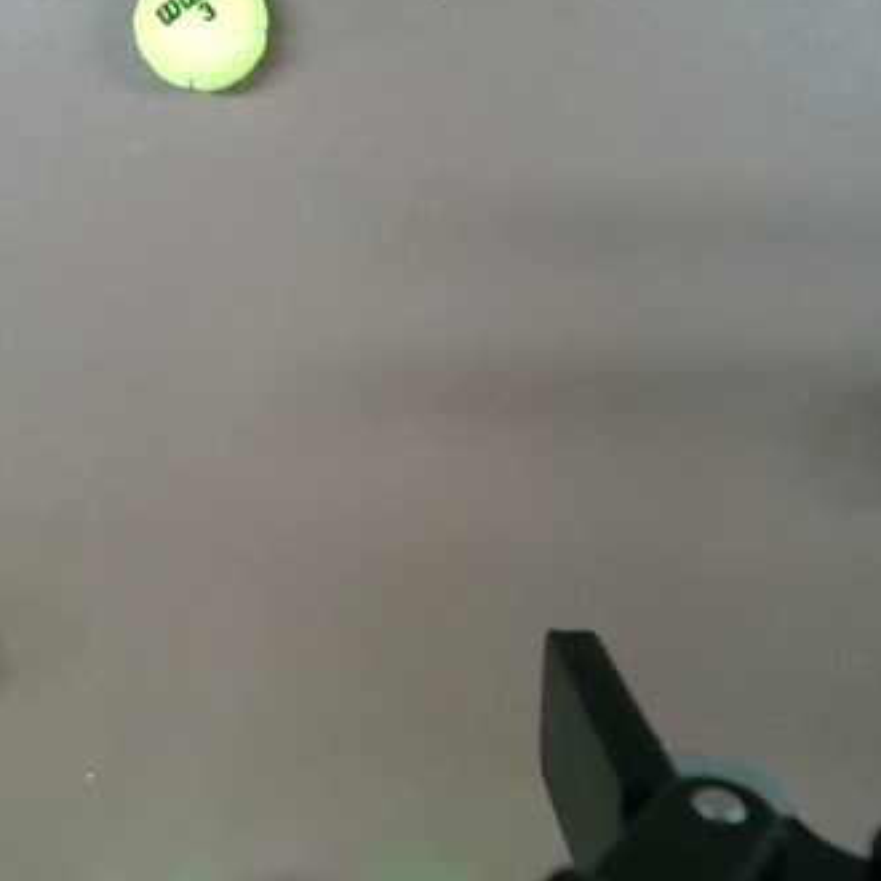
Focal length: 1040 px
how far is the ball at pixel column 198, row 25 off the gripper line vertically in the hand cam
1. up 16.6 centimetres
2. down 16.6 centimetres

1

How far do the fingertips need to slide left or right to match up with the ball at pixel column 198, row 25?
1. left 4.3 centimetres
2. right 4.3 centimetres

1

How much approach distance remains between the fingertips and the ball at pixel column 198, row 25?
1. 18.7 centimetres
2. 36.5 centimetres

2

